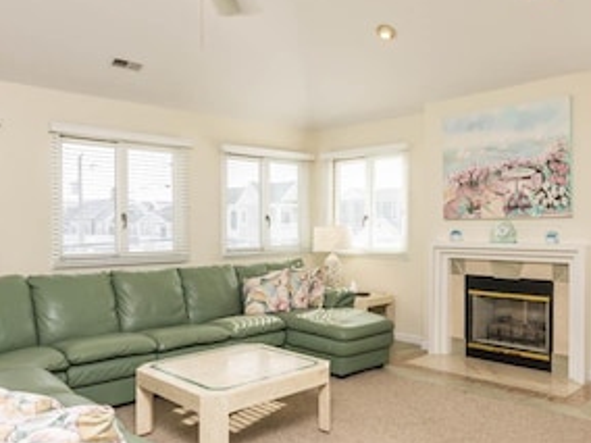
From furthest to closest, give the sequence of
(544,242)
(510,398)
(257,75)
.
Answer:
(257,75)
(544,242)
(510,398)

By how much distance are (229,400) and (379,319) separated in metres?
2.10

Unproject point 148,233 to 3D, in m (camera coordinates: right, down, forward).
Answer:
(-1.45, 0.13, 5.67)

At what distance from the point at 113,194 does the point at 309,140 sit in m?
2.56

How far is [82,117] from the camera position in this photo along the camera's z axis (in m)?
5.23

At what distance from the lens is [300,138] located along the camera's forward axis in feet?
22.5

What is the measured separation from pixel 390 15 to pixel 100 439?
386 cm

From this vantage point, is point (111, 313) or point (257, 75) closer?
point (111, 313)

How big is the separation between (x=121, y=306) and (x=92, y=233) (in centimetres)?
103

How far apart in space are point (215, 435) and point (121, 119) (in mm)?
3577

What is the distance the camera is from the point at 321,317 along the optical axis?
482cm

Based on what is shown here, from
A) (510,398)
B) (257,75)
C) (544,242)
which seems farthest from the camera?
(257,75)

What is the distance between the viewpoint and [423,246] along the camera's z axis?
5.69 meters

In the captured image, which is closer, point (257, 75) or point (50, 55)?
point (50, 55)

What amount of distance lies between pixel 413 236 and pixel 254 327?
85.7 inches

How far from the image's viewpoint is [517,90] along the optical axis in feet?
15.4

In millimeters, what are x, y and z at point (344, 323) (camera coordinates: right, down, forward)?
(458, 891, 4584)

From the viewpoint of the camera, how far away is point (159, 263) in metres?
5.68

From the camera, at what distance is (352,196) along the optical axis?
6.49 m

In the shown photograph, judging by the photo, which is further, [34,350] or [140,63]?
[140,63]

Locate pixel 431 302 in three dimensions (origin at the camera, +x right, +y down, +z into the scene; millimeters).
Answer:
(1415, 826, 5230)

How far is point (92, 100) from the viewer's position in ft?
17.3

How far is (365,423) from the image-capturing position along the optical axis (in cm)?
346
